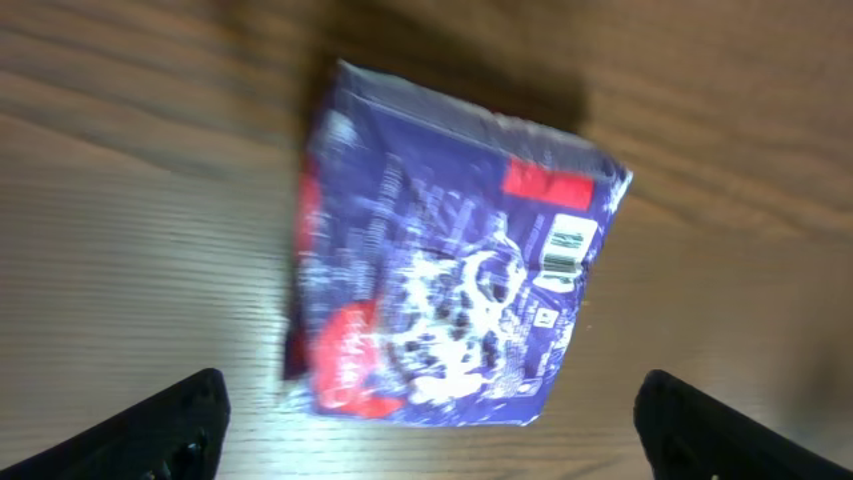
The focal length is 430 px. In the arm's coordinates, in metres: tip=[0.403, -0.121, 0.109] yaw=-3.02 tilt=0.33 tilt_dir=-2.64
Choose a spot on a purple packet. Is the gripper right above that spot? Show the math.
Purple packet: pixel (460, 198)
Spot straight below the gripper: (378, 290)
Error right in the image: about 0.029 m
Error up in the image: about 0.029 m
Image right, in the arm's axes = (cos(yaw), sin(yaw)) = (cos(-3.02), sin(-3.02)) = (-0.993, -0.121)
Image up, in the arm's axes = (-sin(yaw), cos(yaw)) = (0.121, -0.993)
Move = error right * image right + error up * image up = 0.029 * (-0.993, -0.121) + 0.029 * (0.121, -0.993) = (-0.025, -0.032) m
New position = tip + move = (0.403, -0.121) + (-0.025, -0.032) = (0.378, -0.153) m
Distance to move = sqrt((-0.025)^2 + (-0.032)^2) = 0.041 m
Lined up (within 0.02 m)? 0.041 >= 0.02, so no
